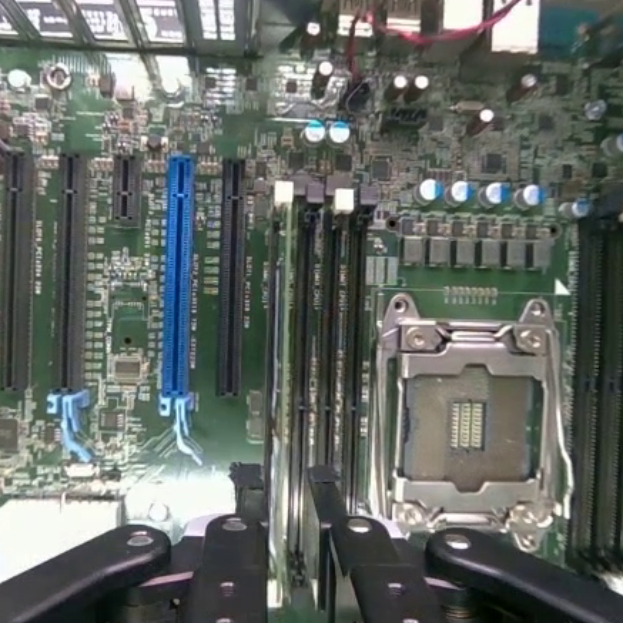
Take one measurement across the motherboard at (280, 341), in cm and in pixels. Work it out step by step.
True span ≈ 20.7 cm
Opposite edges: (280, 583), (281, 54)
Span in the image = √((281 − 280)² + (583 − 54)²) = 529 px
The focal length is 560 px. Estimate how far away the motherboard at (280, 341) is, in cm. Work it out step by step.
Depth = focal length × true span / span in the image = 560 × 20.7 / 529 = 21.9 cm
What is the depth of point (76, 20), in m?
0.197
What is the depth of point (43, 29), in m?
0.205
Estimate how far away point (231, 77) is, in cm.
22.1
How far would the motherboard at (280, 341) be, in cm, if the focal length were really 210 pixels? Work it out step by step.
Depth = focal length × true span / span in the image = 210 × 20.7 / 529 = 8.2 cm
